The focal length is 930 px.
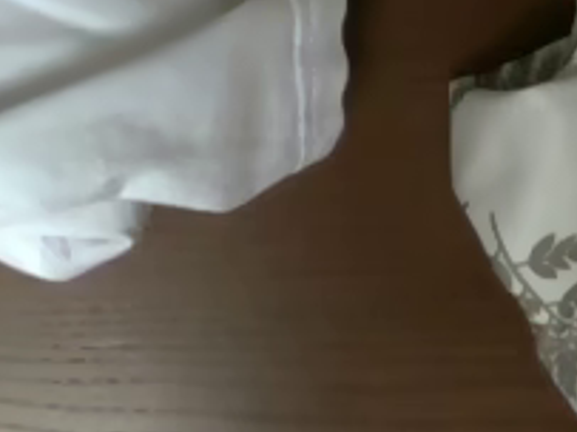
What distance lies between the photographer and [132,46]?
23.3 cm

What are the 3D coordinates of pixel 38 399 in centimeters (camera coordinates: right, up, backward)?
(-8.9, -6.5, -32.0)

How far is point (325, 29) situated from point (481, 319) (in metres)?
0.122

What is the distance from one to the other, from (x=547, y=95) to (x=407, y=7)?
65 millimetres

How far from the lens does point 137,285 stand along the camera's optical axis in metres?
0.316

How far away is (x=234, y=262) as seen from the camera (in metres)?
0.316

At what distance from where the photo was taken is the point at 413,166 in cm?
31.4

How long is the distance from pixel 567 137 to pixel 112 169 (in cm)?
12.8

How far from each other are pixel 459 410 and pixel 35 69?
18.9 cm

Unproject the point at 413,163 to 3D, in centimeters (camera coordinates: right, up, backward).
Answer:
(4.1, 1.7, -31.4)

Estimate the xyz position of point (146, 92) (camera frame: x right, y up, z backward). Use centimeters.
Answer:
(-3.5, 3.0, -22.6)

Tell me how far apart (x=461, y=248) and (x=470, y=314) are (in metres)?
0.023

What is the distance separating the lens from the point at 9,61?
0.738 feet

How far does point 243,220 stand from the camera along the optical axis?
314mm

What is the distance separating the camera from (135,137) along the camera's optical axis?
22.6 cm

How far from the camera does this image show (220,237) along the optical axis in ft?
1.033

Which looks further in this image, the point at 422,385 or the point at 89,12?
the point at 422,385

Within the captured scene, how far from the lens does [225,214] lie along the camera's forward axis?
0.314m
